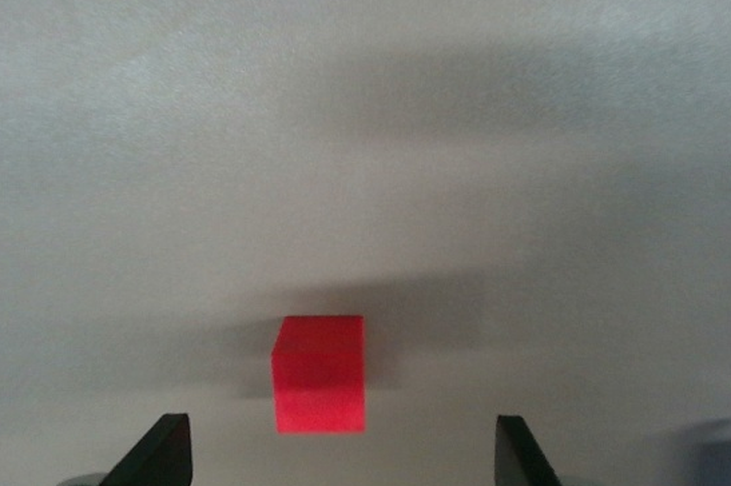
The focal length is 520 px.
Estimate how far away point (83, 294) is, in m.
0.216
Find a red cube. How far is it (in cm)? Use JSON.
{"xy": [320, 375], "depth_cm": 18.8}
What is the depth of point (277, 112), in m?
0.196
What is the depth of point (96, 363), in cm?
22.5
